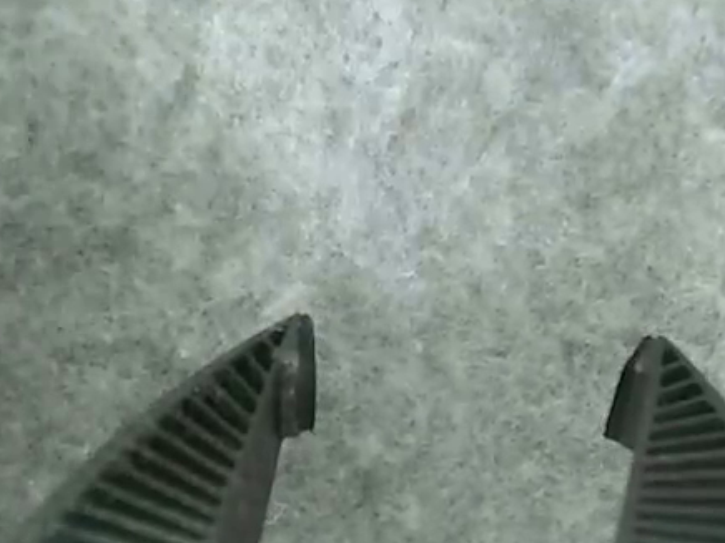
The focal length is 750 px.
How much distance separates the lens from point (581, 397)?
0.147 metres

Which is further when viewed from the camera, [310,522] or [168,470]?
[310,522]

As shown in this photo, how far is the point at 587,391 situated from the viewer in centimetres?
14.7

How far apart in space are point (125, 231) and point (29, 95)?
0.027 meters

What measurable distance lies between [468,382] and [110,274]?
0.219 feet

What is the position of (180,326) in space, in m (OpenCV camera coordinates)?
(-0.031, 0.009, 0.130)

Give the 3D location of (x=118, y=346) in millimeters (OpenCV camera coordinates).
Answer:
(-41, 12, 128)

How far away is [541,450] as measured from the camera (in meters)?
0.145

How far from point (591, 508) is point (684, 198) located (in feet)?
0.212

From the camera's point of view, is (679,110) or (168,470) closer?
(168,470)

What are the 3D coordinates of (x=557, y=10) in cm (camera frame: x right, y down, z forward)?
(3.9, -5.2, 14.6)

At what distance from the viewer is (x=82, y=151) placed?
12.6cm

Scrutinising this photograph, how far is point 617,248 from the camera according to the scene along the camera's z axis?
5.87 inches

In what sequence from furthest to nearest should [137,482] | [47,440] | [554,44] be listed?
[554,44]
[47,440]
[137,482]

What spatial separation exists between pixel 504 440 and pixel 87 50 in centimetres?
10.2

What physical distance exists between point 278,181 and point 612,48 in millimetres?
74

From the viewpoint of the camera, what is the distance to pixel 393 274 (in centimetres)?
13.8

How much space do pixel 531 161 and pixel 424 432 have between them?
2.19 inches

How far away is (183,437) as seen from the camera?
0.096m

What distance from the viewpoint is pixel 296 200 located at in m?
0.135

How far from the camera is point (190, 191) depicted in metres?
0.130

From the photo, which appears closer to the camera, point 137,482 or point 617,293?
point 137,482

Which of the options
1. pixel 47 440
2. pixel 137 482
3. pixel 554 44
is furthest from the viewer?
pixel 554 44
